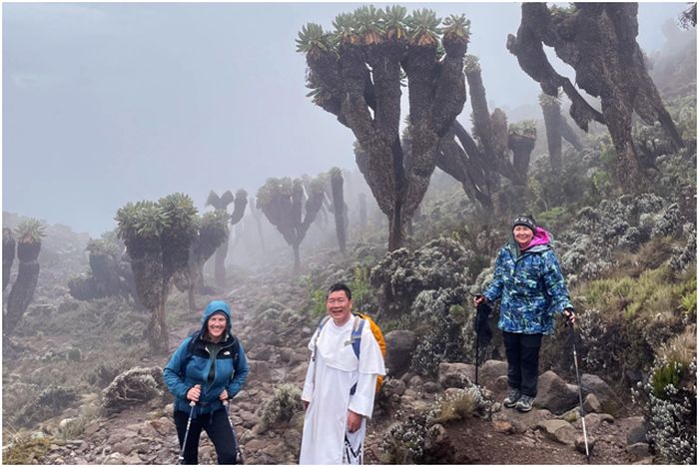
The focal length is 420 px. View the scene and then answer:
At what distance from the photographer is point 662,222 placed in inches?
378

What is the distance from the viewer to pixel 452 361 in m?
7.79

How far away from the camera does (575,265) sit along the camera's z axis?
984 cm

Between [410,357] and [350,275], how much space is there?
331 inches

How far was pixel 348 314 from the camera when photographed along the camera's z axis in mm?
3820

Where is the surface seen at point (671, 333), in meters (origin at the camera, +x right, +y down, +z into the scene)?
(4.13, 1.29, 5.34)

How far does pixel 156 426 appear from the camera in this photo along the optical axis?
280 inches

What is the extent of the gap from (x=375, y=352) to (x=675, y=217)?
9415mm

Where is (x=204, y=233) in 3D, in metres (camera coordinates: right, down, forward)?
(-8.58, 0.03, 24.58)

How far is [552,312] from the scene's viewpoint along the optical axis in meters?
4.68

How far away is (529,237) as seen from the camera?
4.77 m

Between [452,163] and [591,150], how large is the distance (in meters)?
8.49

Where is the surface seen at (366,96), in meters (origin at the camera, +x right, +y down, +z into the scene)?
(0.63, -4.91, 14.89)

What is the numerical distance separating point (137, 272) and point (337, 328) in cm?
1530

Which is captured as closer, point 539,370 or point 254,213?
point 539,370

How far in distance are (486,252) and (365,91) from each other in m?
7.10

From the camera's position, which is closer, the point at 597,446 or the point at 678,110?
the point at 597,446

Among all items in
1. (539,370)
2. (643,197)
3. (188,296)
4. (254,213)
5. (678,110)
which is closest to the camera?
(539,370)

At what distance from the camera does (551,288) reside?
4598 mm

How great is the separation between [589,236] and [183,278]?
1865 centimetres

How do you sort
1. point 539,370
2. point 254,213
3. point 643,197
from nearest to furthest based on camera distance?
1. point 539,370
2. point 643,197
3. point 254,213

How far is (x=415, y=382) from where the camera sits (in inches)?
295
